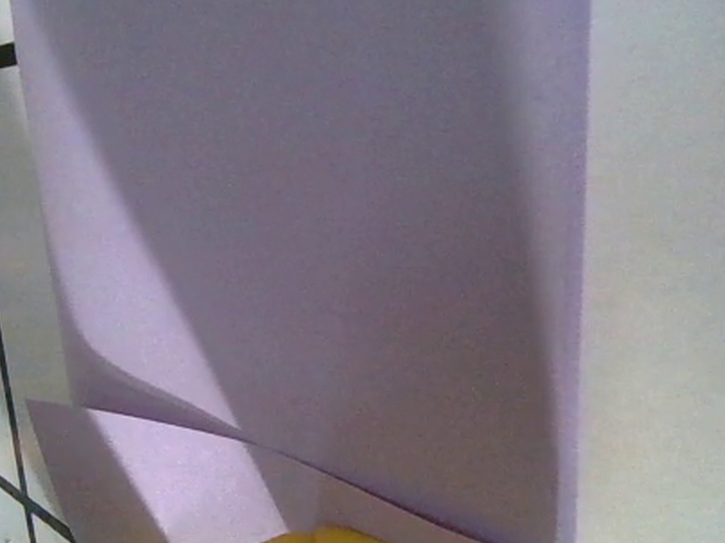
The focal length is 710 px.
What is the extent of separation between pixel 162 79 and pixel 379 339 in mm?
47

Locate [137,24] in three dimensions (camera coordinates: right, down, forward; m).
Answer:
(-0.031, -0.034, 0.095)

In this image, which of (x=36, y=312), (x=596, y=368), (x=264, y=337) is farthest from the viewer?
(x=36, y=312)

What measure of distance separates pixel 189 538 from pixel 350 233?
0.213 feet

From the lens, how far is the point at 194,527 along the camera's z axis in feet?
0.36

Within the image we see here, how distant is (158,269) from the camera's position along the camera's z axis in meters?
0.10

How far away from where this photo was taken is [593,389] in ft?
0.21

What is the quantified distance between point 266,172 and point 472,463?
4.1cm

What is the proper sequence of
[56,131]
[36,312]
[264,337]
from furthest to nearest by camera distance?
[36,312] > [56,131] > [264,337]

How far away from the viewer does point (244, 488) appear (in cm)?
10.0

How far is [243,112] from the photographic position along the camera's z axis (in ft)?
0.28

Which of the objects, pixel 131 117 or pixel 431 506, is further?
pixel 131 117

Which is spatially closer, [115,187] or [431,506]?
[431,506]

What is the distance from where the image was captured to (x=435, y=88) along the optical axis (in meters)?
0.07

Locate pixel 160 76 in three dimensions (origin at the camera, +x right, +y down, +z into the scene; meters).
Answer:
(-0.027, -0.026, 0.094)

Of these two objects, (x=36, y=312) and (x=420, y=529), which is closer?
(x=420, y=529)

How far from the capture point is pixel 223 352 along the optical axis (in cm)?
9.7

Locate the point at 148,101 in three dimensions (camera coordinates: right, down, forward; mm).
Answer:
(-30, -24, 98)

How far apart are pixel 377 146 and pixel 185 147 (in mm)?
32

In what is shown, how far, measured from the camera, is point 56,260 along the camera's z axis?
0.12m

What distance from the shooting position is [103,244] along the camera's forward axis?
0.368 ft

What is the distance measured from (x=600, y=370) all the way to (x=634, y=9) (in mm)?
30

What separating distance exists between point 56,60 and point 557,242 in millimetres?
86
